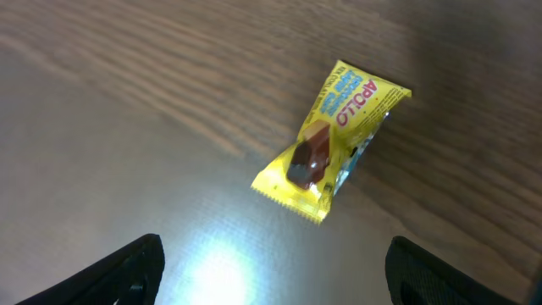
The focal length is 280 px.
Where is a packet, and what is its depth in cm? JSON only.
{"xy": [300, 180], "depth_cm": 18.3}
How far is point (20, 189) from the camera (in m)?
0.240
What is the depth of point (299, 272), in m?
0.204
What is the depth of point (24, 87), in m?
0.246
